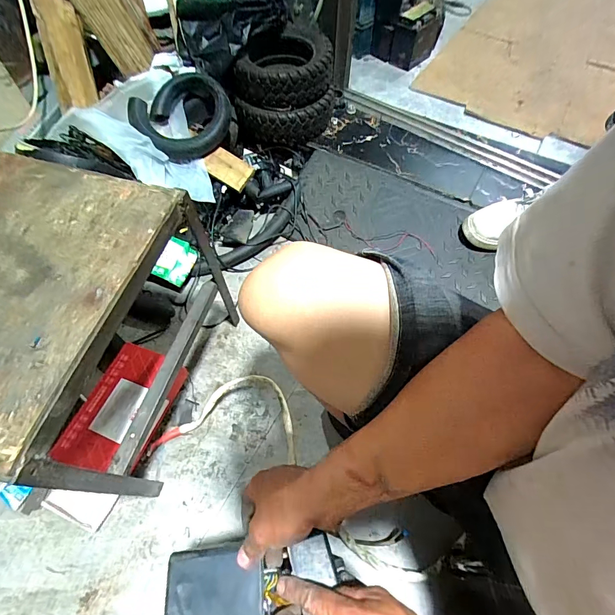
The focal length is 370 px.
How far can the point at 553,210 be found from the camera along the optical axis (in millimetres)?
253

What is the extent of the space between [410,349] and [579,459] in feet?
0.456

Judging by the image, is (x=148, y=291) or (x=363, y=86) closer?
(x=148, y=291)

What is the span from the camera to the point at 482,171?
3.067 ft

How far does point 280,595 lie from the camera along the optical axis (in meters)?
0.386

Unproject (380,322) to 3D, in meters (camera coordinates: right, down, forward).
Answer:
(0.065, 0.014, 0.329)

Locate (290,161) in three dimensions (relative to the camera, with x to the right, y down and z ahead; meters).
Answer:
(-0.049, -0.408, 1.033)

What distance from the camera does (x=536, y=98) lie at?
3.771 feet

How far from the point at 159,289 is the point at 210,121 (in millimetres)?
462

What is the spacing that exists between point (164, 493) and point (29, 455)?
13.94 inches

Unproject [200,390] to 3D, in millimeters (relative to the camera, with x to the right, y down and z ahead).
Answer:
(-210, 161, 723)

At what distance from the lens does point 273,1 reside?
883mm

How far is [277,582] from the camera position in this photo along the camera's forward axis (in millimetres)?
392

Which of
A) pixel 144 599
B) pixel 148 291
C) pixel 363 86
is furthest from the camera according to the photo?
pixel 363 86

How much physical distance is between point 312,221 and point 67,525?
2.519ft

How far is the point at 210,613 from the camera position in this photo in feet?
1.242

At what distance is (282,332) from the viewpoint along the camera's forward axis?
339mm

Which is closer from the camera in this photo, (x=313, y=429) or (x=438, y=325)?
(x=438, y=325)

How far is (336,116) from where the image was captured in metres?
1.040

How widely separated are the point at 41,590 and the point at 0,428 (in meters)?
0.424

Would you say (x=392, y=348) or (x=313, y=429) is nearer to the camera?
(x=392, y=348)

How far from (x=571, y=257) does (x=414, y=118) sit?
3.239ft

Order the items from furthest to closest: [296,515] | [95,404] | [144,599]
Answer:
[95,404] > [144,599] > [296,515]
